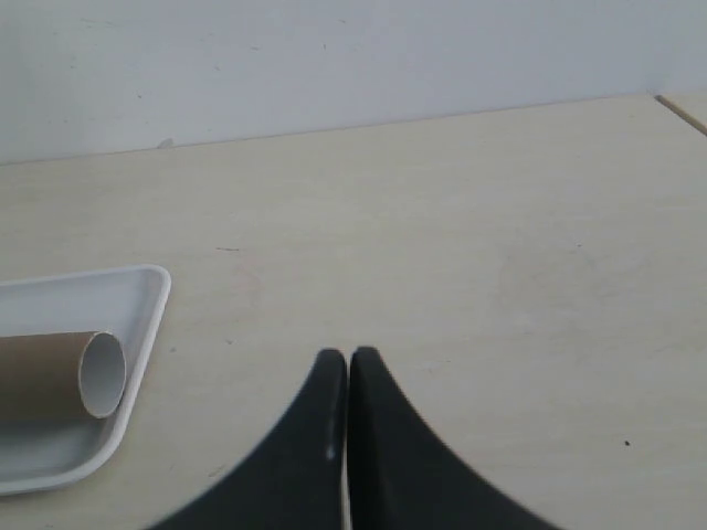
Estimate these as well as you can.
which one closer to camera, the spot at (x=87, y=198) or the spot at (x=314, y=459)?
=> the spot at (x=314, y=459)
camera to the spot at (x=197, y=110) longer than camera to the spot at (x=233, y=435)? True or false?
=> true
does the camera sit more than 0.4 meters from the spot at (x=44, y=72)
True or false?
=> true
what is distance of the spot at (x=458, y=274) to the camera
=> 0.413 meters
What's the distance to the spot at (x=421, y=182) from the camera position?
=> 0.535 meters
